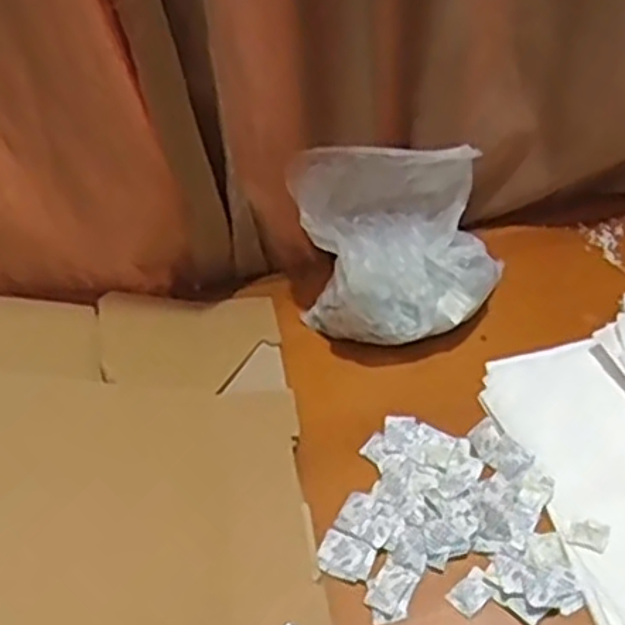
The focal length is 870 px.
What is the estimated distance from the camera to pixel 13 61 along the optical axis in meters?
0.716

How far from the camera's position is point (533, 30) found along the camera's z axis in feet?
2.750

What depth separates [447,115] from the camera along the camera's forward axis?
2.954ft

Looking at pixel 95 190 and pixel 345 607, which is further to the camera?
pixel 95 190

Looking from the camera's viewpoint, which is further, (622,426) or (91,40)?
(622,426)

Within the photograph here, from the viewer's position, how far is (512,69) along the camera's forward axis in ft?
2.864

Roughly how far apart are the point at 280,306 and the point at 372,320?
0.139m

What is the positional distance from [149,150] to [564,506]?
1.671 ft

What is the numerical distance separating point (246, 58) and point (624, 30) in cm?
36.6

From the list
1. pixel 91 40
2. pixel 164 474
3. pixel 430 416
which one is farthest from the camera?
pixel 430 416

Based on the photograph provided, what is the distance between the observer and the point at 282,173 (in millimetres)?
956

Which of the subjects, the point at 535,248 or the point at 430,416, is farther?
the point at 535,248

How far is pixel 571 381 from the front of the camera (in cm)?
86.6

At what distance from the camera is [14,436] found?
783 millimetres

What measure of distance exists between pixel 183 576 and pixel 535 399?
14.92 inches

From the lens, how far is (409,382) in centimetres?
89.0

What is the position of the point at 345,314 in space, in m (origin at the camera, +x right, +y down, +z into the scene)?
(0.034, 0.002, 0.892)

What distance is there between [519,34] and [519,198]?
8.17 inches

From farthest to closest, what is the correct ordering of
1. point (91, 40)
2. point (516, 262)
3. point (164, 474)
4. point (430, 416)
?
point (516, 262)
point (430, 416)
point (164, 474)
point (91, 40)

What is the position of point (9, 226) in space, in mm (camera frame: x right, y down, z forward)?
(-285, -80, 831)

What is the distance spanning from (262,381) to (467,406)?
21.2 centimetres

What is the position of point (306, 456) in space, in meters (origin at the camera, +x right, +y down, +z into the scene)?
(-0.006, 0.140, 0.842)

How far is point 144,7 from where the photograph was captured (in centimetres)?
70.2
